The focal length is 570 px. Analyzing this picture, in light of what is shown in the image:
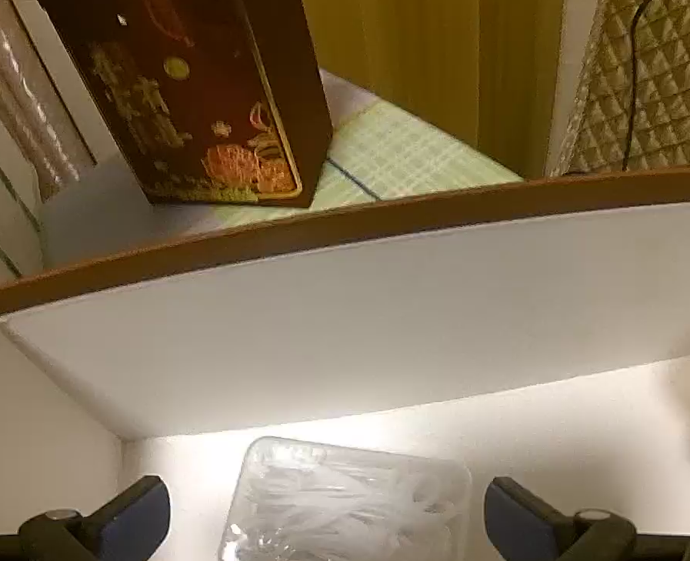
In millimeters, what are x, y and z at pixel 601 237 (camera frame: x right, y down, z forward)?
(79, -15, 163)

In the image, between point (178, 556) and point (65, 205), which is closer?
point (178, 556)

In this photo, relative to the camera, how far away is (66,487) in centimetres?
18.8

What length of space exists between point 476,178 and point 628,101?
44.6 cm

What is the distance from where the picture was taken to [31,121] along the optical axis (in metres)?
1.030

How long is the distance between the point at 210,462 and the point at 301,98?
0.189 meters

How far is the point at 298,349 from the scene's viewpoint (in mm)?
198

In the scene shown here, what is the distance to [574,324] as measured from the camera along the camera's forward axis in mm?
201

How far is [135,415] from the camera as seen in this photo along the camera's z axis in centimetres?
22.6

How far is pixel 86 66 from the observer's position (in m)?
0.255

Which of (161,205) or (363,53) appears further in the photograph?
(363,53)

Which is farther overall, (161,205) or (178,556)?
(161,205)

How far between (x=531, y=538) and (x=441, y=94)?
1.959 ft

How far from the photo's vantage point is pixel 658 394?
0.744ft

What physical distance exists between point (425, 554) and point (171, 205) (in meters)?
0.255

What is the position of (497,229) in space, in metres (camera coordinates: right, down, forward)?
(0.043, -0.015, 0.158)

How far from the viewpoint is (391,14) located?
1.660 ft

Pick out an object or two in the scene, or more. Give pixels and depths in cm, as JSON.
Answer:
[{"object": "green checked cloth", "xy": [401, 149], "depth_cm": 34.6}, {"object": "dark red paper bag", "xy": [194, 65], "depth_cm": 24.2}]
